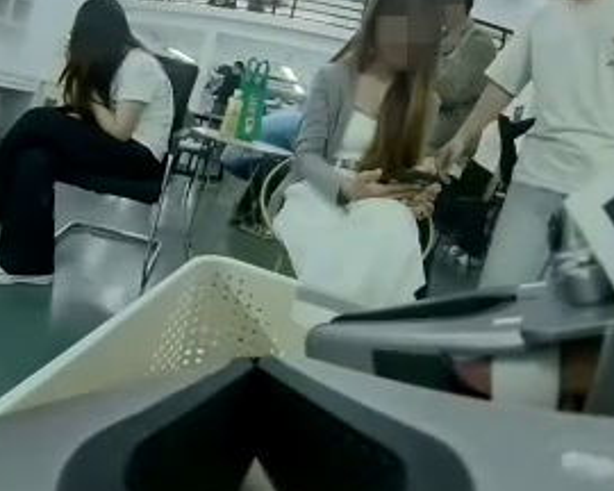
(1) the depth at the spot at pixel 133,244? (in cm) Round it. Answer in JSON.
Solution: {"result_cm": 161}
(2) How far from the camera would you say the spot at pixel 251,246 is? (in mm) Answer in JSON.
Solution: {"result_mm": 2130}
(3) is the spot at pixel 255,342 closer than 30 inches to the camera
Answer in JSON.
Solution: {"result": true}
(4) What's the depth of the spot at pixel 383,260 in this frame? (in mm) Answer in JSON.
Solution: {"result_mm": 628}
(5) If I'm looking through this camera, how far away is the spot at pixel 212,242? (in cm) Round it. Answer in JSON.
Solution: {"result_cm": 200}
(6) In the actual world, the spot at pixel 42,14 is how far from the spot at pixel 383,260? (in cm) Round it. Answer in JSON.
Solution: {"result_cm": 427}
